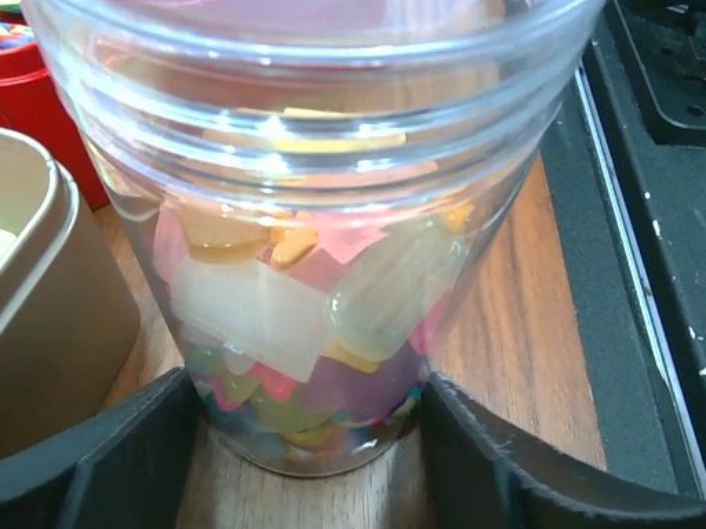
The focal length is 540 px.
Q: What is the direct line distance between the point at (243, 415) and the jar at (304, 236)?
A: 6.3 cm.
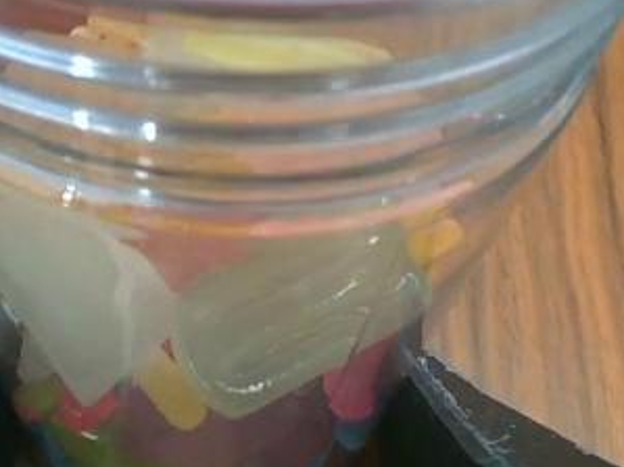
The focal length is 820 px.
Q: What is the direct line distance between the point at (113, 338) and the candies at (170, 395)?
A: 1.1 cm.
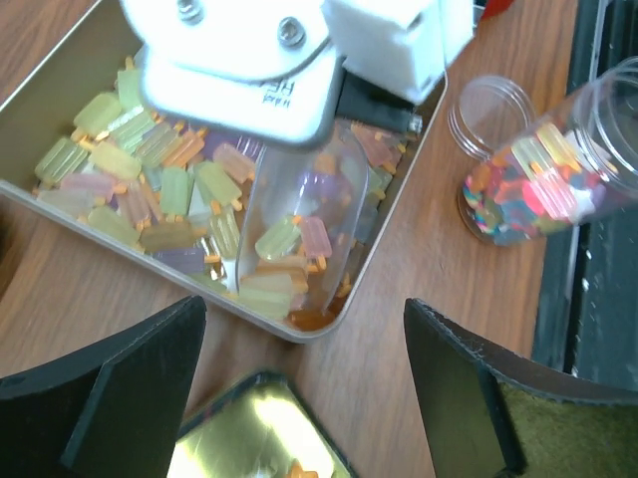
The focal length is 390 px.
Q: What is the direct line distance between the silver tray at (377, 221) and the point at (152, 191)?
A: 13.2 cm.
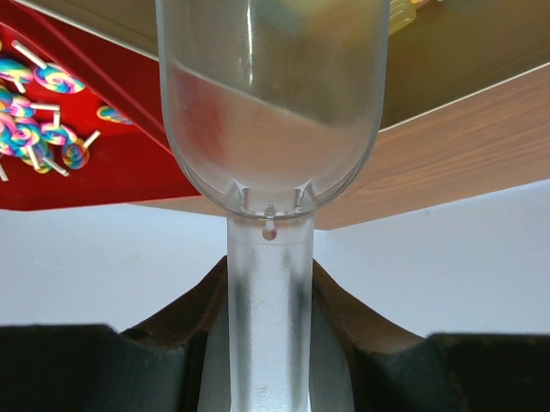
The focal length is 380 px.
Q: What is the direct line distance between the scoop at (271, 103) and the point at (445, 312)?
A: 51.2 cm.
